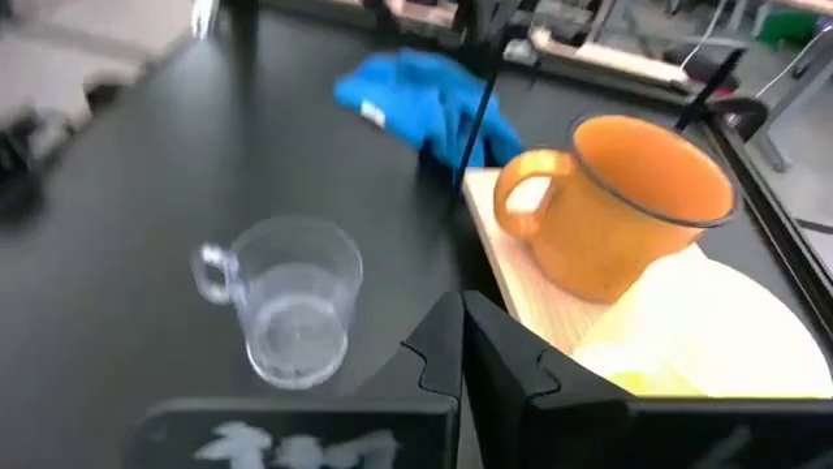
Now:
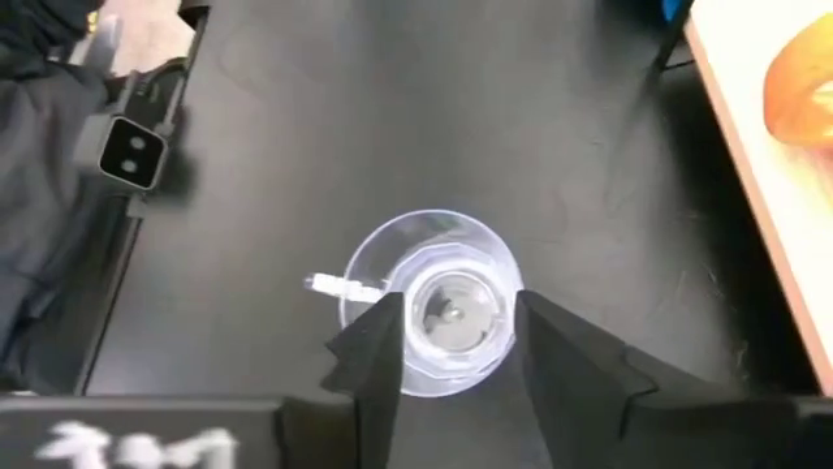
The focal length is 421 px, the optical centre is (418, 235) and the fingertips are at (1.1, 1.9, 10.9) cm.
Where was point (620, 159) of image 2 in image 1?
[426, 269]
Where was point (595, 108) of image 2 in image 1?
[411, 226]
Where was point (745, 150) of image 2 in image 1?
[490, 240]
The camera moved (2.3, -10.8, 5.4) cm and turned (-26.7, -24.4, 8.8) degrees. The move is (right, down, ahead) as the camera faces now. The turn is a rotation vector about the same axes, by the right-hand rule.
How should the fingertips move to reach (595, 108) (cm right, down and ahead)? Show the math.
Match in image 1: (411, 226)
Lens distortion: small
With the camera's turn undone = (411, 226) rotated by (26.7, 24.4, -8.8) degrees = (597, -18)
Shift in y = -18 - 108 = -126 px
Pixels from centre = -18 - 235 = -253 px
Depth = (focal length * move down - pixels from centre * move ahead) / shift = (421 * (-10.8) - (-253) * 5.4) / (-126) = (-4546.8 - (-1366.2)) / (-126) = -3180.6 / (-126) = 25.2 cm
Right of the camera = (x - centre x) * depth / focal length = (595 - 418) * 25.2 / 421 = 10.6 cm
Down from the camera = (y - centre y) * depth / focal length = (108 - 235) * 25.2 / 421 = -7.6 cm
From the fingertips = (right, down, depth) - fingertips = (10.6, -7.6, 25.2) - (1.1, 1.9, 10.9) = (9.5, -9.5, 14.3) cm
Between the fingers? no
